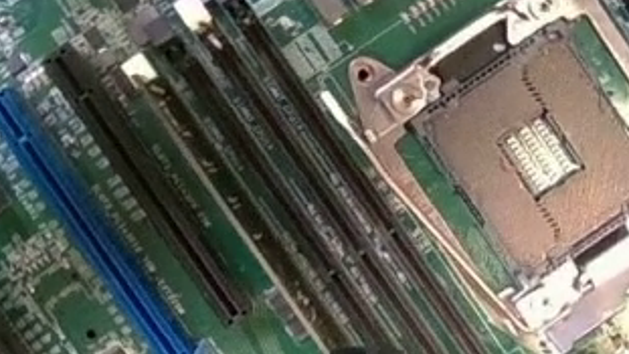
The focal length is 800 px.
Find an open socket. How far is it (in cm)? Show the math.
Position in the image: (543, 158)
Opposite edges: (453, 34), (626, 281)
Apparent size = √((626 − 453)² + (281 − 34)²) = 302 px
Actual size ≈ 8.4 cm
Depth = focal length × actual size ÷ apparent size = 800 × 8.4 ÷ 302 = 22.3 cm
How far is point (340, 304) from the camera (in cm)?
22.5
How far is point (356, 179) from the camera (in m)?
0.221
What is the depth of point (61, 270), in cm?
22.8
